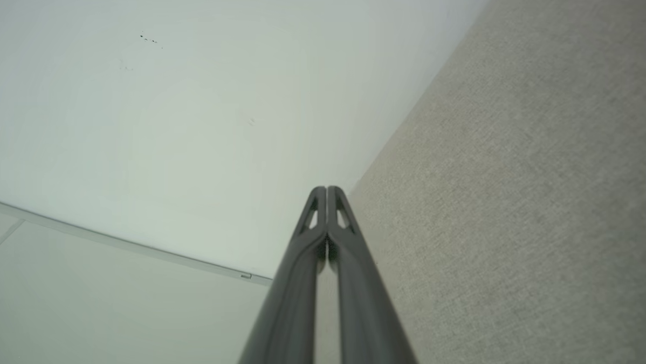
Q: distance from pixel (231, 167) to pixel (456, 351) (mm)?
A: about 590 mm
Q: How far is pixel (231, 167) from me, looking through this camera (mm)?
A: about 654 mm
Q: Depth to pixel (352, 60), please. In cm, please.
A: about 53.1 cm
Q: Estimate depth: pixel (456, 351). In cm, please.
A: about 18.9 cm
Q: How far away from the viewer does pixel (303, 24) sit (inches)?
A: about 19.4 in
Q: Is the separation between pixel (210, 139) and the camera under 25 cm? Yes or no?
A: no
